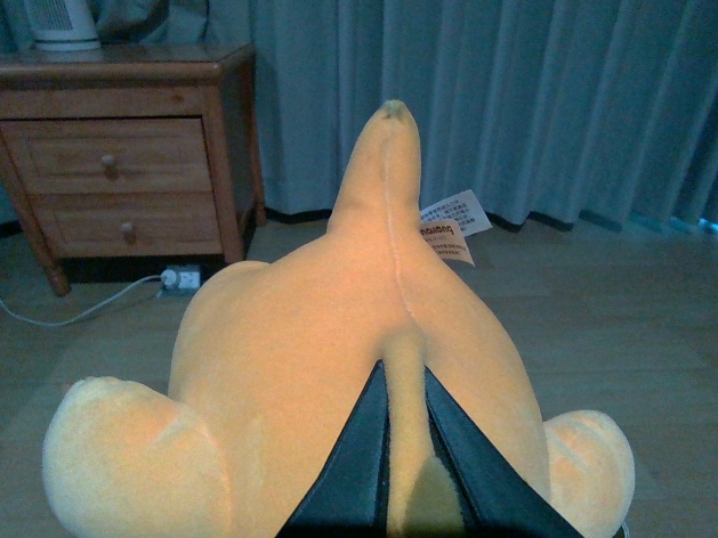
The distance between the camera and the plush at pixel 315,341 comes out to 12.2 cm.
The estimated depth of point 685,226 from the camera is 136.6 cm.
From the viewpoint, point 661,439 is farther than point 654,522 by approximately 11.2 cm.
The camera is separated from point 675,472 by 67.7 cm.
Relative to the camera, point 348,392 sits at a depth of 11.0 cm.
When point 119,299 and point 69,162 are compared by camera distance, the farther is point 119,299.
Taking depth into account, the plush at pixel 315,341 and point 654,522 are 72.8 cm apart.
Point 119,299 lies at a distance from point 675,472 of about 113.0 cm.
